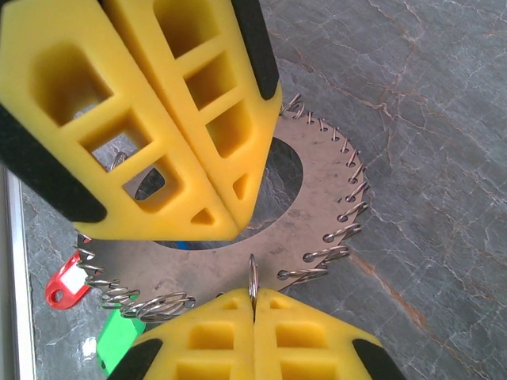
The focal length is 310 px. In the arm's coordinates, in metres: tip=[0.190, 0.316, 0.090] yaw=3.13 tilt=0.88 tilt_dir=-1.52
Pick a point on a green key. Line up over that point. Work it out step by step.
Green key: pixel (119, 340)
Where the gripper would land: (267, 313)
Gap right in the picture ≈ -0.071 m
Gap up in the picture ≈ -0.013 m
Picture right, in the arm's axes = (cos(yaw), sin(yaw)) = (cos(3.13), sin(3.13)) = (-1.000, 0.012)
Picture up, in the arm's axes = (-sin(yaw), cos(yaw)) = (-0.012, -1.000)
Move = gap right × picture right + gap up × picture up = -0.071 × (-1.000, 0.012) + (-0.013) × (-0.012, -1.000) = (0.071, 0.012) m
Goal = tip + move = (0.190, 0.316) + (0.071, 0.012) = (0.261, 0.328) m
Length of the move = √(0.071² + 0.012²) = 0.072 m
Lined up already (within 0.02 m)? 0.072 ≥ 0.02, so no
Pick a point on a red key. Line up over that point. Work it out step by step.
Red key: pixel (68, 285)
Where the gripper would land: (267, 313)
Gap right in the picture ≈ -0.110 m
Gap up in the picture ≈ 0.015 m
Picture right, in the arm's axes = (cos(yaw), sin(yaw)) = (cos(3.13), sin(3.13)) = (-1.000, 0.012)
Picture up, in the arm's axes = (-sin(yaw), cos(yaw)) = (-0.012, -1.000)
Move = gap right × picture right + gap up × picture up = -0.110 × (-1.000, 0.012) + 0.015 × (-0.012, -1.000) = (0.110, -0.016) m
Goal = tip + move = (0.190, 0.316) + (0.110, -0.016) = (0.300, 0.300) m
Length of the move = √(0.110² + (-0.016)²) = 0.111 m
Lined up already (within 0.02 m)? 0.111 ≥ 0.02, so no
